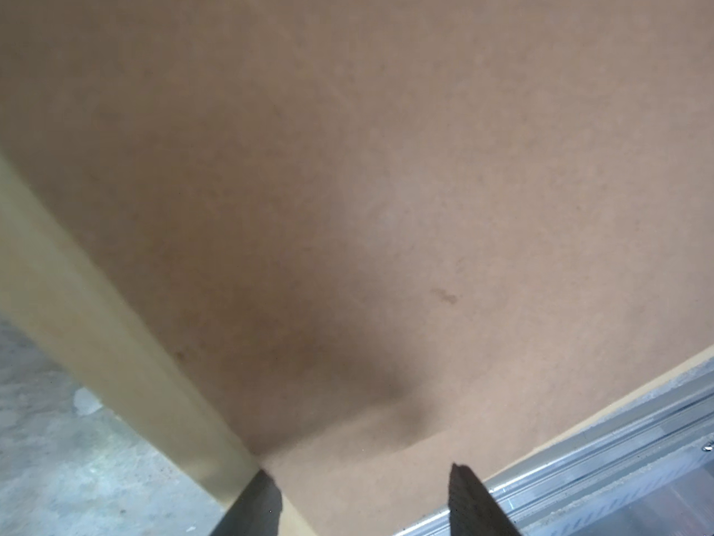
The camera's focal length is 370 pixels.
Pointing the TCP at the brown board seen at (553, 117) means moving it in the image up.
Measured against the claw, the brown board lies right.
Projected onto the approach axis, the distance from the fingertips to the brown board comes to 1.2 centimeters.
